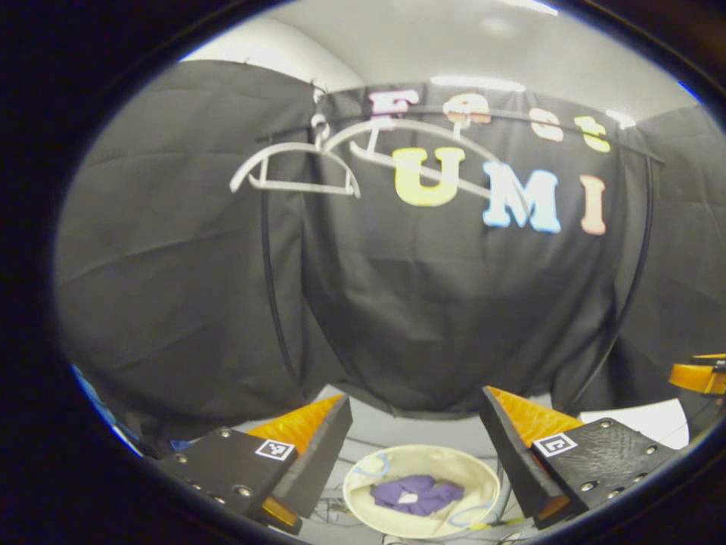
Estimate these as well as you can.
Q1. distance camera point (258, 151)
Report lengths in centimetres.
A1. 99

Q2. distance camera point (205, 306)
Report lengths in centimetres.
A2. 92

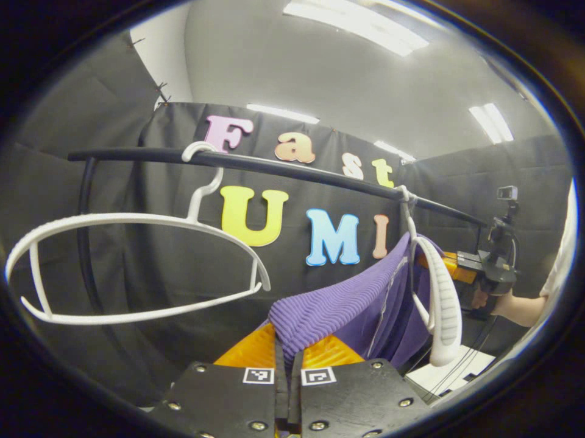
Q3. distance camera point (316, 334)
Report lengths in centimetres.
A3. 9

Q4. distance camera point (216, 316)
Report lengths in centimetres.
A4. 80

